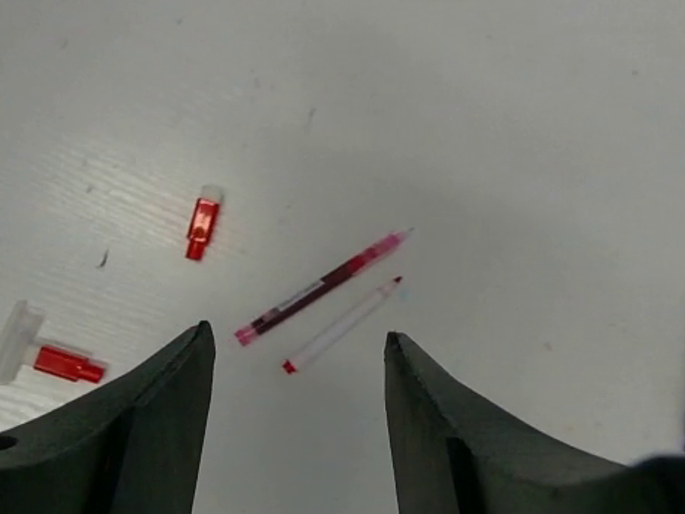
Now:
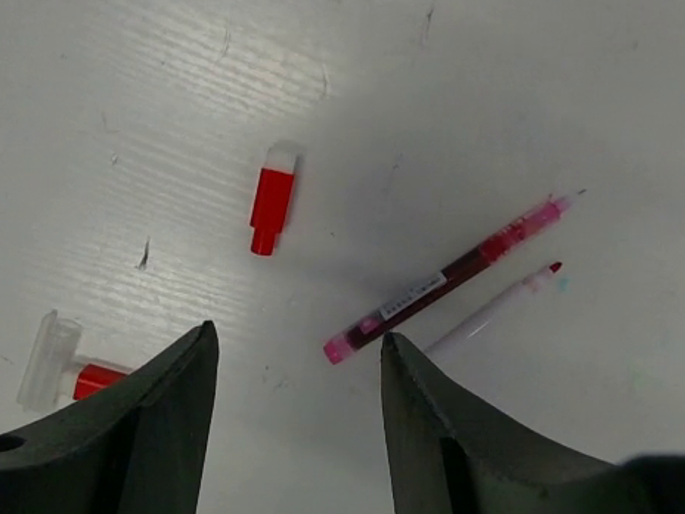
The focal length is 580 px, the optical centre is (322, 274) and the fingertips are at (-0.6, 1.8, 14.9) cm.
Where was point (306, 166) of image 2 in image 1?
[227, 201]
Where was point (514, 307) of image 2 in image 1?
[371, 308]
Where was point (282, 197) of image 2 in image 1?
[210, 221]
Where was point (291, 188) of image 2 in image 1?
[216, 215]
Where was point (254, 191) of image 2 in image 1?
[190, 215]
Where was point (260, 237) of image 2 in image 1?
[193, 247]
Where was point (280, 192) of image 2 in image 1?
[209, 217]
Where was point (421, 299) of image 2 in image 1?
[305, 297]
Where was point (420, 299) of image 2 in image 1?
[304, 297]
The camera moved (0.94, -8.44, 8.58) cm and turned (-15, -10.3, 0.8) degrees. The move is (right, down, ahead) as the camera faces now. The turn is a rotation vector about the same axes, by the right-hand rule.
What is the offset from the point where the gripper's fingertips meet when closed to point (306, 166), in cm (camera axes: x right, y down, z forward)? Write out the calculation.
Match in image 1: (227, 201)
Lens distortion: small
Without the rotation = (227, 201) rotated by (15, 10.3, -0.8) degrees = (328, 40)
Parallax in y = 40 - 166 = -126 px
Pixels from centre = 40 - 274 = -234 px
Depth = (focal length * move down - pixels from centre * move ahead) / parallax = (580 * (-8.44) - (-234) * 8.58) / (-126) = (-4895.2 - (-2007.72)) / (-126) = -2887.48 / (-126) = 22.9 cm
Right of the camera = (x - centre x) * depth / focal length = (306 - 322) * 22.9 / 580 = -0.6 cm
Down from the camera = (y - centre y) * depth / focal length = (166 - 274) * 22.9 / 580 = -4.3 cm
From the fingertips = (right, down, depth) - fingertips = (-0.6, -4.3, 22.9) - (-0.6, 1.8, 14.9) = (0.0, -6.1, 8.0) cm
Would closing now pinch that exact spot? no
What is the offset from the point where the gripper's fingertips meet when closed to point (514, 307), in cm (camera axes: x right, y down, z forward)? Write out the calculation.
Match in image 1: (371, 308)
Lens distortion: small
Without the rotation = (371, 308) rotated by (15, 10.3, -0.8) degrees = (481, 151)
Parallax in y = 151 - 307 = -156 px
Pixels from centre = 151 - 274 = -123 px
Depth = (focal length * move down - pixels from centre * move ahead) / parallax = (580 * (-8.44) - (-123) * 8.58) / (-156) = (-4895.2 - (-1055.34)) / (-156) = -3839.86 / (-156) = 24.6 cm
Right of the camera = (x - centre x) * depth / focal length = (514 - 322) * 24.6 / 580 = 8.1 cm
Down from the camera = (y - centre y) * depth / focal length = (307 - 274) * 24.6 / 580 = 1.4 cm
From the fingertips = (right, down, depth) - fingertips = (8.1, 1.4, 24.6) - (-0.6, 1.8, 14.9) = (8.7, -0.4, 9.7) cm
Would closing now pinch that exact spot? no
